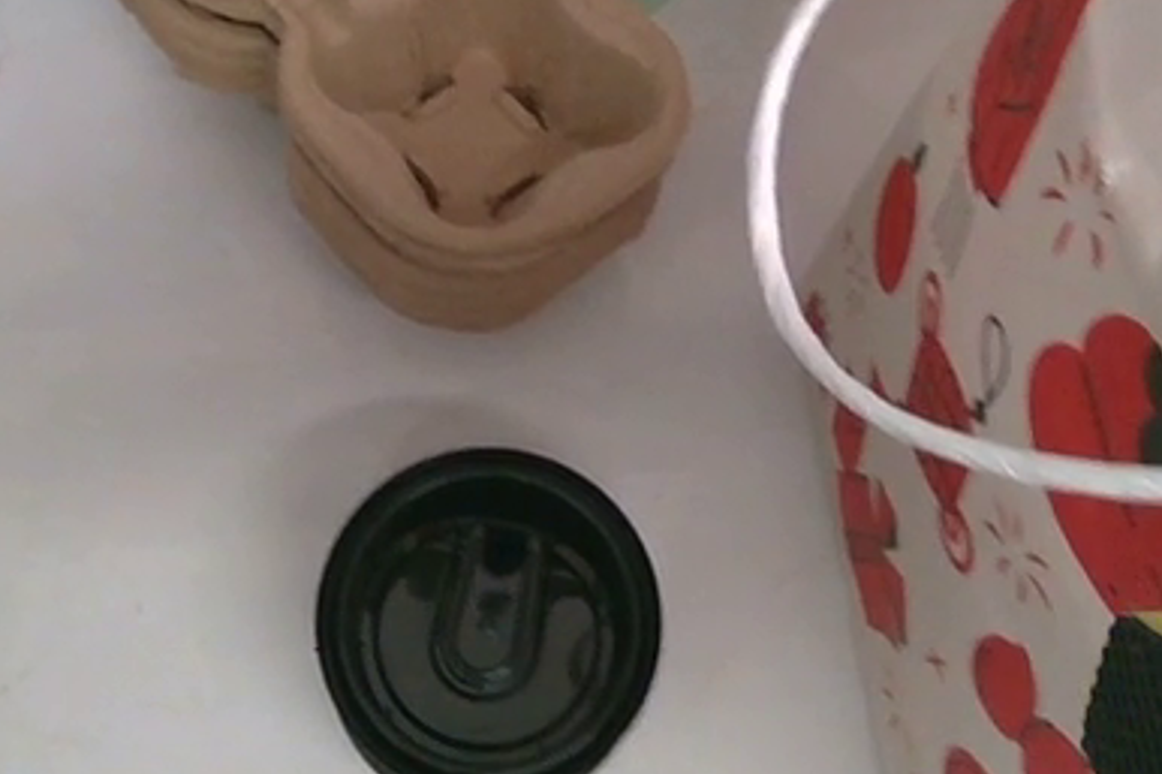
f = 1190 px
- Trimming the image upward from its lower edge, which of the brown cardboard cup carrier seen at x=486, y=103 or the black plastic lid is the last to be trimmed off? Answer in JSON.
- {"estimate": "the brown cardboard cup carrier"}
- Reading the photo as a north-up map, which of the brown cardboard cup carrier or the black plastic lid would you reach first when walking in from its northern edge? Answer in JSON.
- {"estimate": "the brown cardboard cup carrier"}
